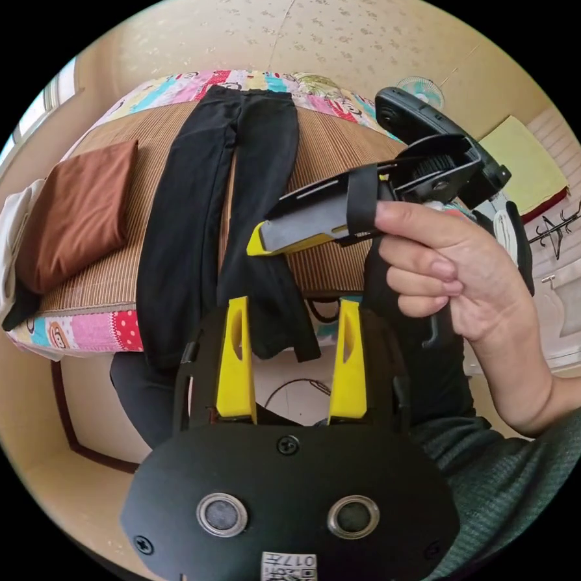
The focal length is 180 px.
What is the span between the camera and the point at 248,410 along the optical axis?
0.06 m

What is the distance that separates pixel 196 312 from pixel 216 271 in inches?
2.59

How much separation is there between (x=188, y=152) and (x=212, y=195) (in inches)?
6.75

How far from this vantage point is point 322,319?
30.6 centimetres

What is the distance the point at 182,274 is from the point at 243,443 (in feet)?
0.87

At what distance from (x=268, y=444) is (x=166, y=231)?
332 mm

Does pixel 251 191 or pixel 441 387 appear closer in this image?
pixel 441 387

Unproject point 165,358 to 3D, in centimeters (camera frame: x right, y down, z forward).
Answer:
(-19.5, 10.2, 23.4)

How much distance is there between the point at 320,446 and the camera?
4.2 cm

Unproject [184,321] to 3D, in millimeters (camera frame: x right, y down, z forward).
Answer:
(-155, 43, 242)

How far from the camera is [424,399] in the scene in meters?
0.21

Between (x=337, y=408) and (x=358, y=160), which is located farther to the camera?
(x=358, y=160)

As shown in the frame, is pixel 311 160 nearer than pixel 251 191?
No

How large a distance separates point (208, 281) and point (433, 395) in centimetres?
38.9

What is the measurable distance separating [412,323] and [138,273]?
1.385 ft

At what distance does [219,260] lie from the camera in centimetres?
27.6

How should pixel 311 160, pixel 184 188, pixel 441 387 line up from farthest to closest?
pixel 311 160, pixel 184 188, pixel 441 387

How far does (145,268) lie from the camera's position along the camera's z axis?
9.32 inches

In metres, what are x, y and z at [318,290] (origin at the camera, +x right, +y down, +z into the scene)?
(0.049, -0.001, 0.317)

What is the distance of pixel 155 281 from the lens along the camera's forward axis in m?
0.24

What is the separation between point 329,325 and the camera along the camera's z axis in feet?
1.02

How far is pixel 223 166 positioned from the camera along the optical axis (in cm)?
32.2

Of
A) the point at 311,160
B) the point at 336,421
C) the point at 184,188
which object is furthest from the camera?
the point at 311,160
